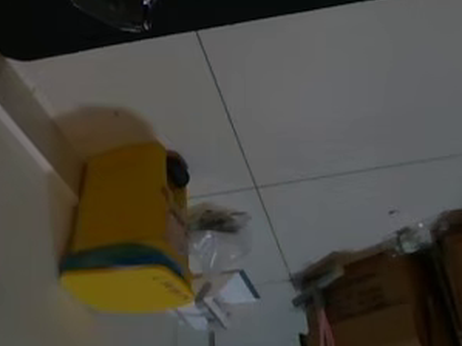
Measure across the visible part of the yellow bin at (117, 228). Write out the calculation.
Actual span ≈ 18.2 cm
Edge pixels: (74, 231), (185, 225)
Span in pixels = sqrt((185 - 74)^2 + (231 - 225)^2) = 111 px
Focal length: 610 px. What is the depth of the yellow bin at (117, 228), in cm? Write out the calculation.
Distance = focal length * actual span / span in pixels = 610 * 18.2 / 111 = 100.0 cm
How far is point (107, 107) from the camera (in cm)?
99.4
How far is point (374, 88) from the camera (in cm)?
100.8
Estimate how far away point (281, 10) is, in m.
0.85
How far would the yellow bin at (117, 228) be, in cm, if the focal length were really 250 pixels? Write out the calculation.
Distance = focal length * actual span / span in pixels = 250 * 18.2 / 111 = 41.0 cm
